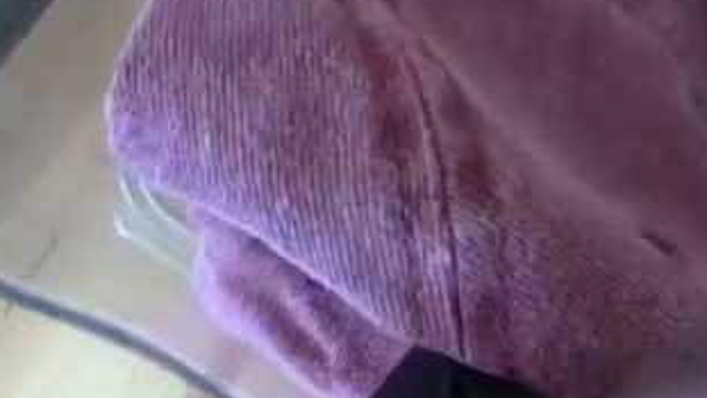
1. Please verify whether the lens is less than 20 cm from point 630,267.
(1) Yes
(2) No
1
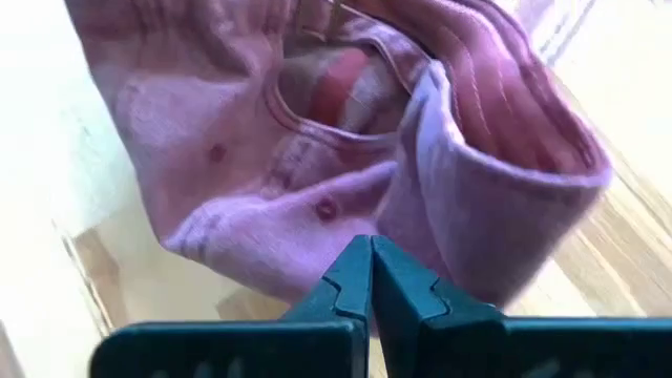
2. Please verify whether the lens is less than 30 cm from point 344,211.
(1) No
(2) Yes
2
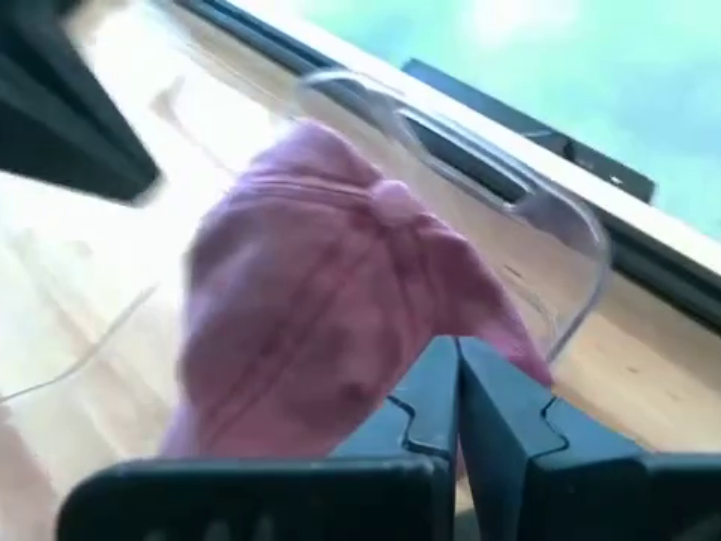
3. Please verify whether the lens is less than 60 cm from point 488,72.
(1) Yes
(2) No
2
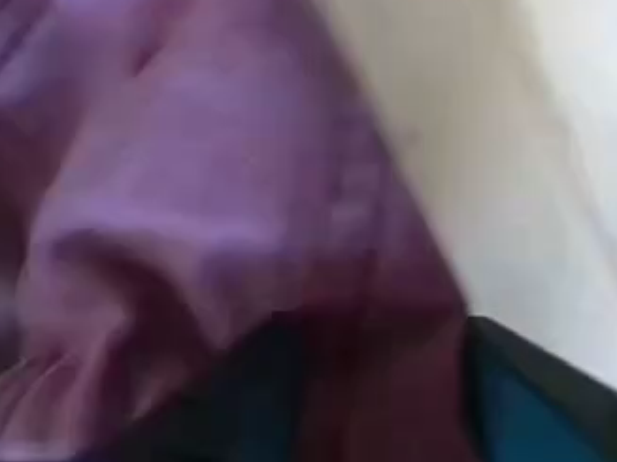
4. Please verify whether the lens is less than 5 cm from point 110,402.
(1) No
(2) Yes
1
